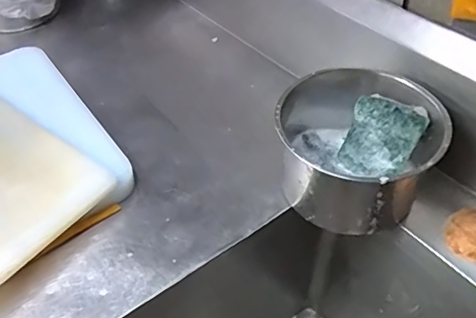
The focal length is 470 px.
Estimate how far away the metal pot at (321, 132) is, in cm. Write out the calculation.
Opposite edges: (275, 129), (452, 129)
True span ≈ 21.2 cm
Span in the image = 452 − 275 = 177 px
Depth = focal length × true span ÷ span in the image = 470 × 21.2 ÷ 177 = 56.3 cm
